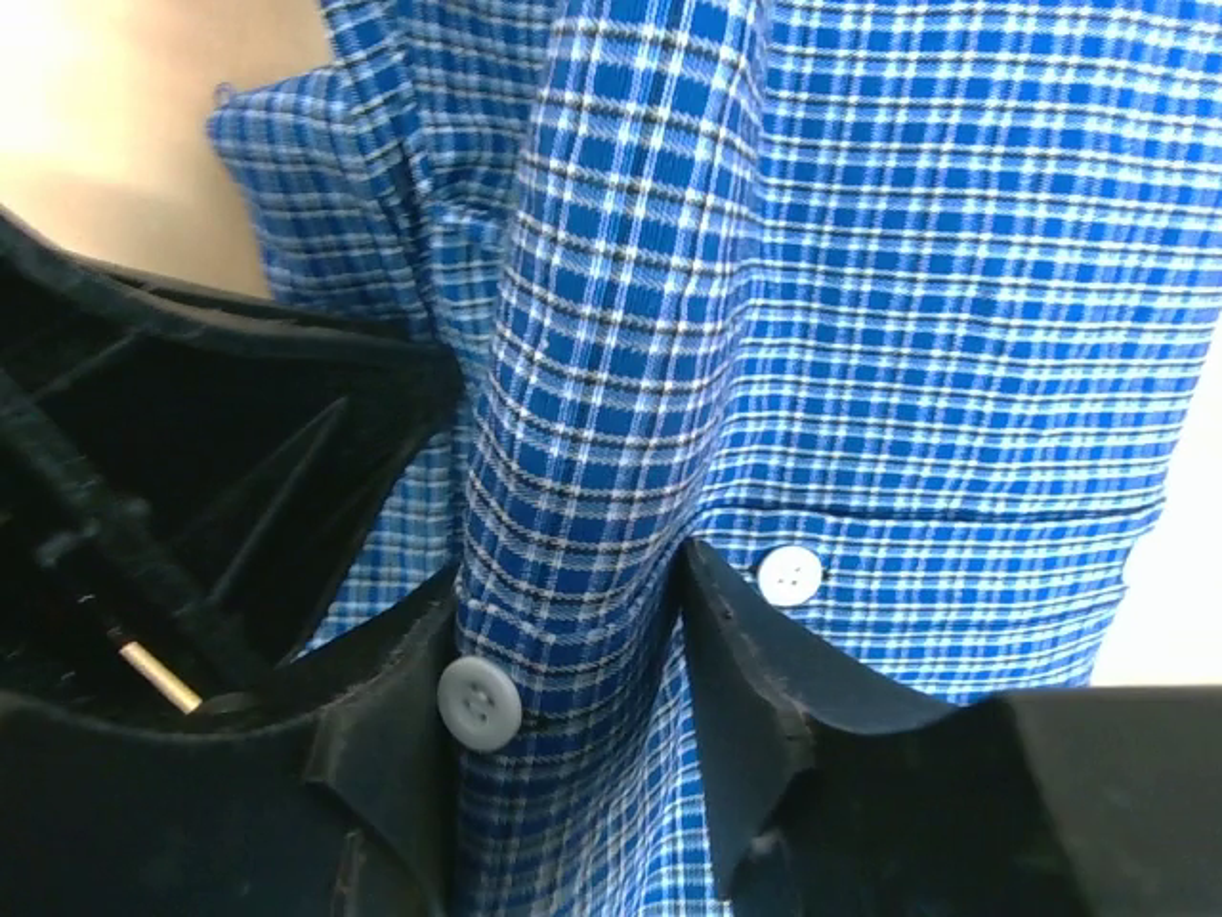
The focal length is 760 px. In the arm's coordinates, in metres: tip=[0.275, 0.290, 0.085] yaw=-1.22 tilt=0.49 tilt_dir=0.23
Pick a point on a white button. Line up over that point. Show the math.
White button: pixel (480, 705)
Going straight down, the gripper lands at: (588, 561)
Gap right in the image: about -0.016 m
Gap up in the image: about 0.003 m
Image right, in the arm's axes = (cos(yaw), sin(yaw)) = (cos(-1.22), sin(-1.22)) = (0.344, -0.939)
Image up, in the arm's axes = (-sin(yaw), cos(yaw)) = (0.939, 0.344)
Move = gap right * image right + gap up * image up = -0.016 * (0.344, -0.939) + 0.003 * (0.939, 0.344) = (-0.003, 0.016) m
Goal = tip + move = (0.275, 0.290) + (-0.003, 0.016) = (0.272, 0.306) m
Length of the move = sqrt((-0.003)^2 + 0.016^2) = 0.016 m
Lined up already (within 0.02 m)? 0.016 < 0.02, so yes
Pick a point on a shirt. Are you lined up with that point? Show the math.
Shirt: pixel (917, 251)
Going straight down, the gripper lands at: (588, 561)
Gap right in the image: about 0.065 m
Gap up in the image: about 0.056 m
Image right, in the arm's axes = (cos(yaw), sin(yaw)) = (cos(-1.22), sin(-1.22)) = (0.344, -0.939)
Image up, in the arm's axes = (-sin(yaw), cos(yaw)) = (0.939, 0.344)
Move = gap right * image right + gap up * image up = 0.065 * (0.344, -0.939) + 0.056 * (0.939, 0.344) = (0.075, -0.042) m
Goal = tip + move = (0.275, 0.290) + (0.075, -0.042) = (0.350, 0.248) m
Length of the move = sqrt(0.075^2 + (-0.042)^2) = 0.086 m
Lined up (within 0.02 m)? 0.086 >= 0.02, so no
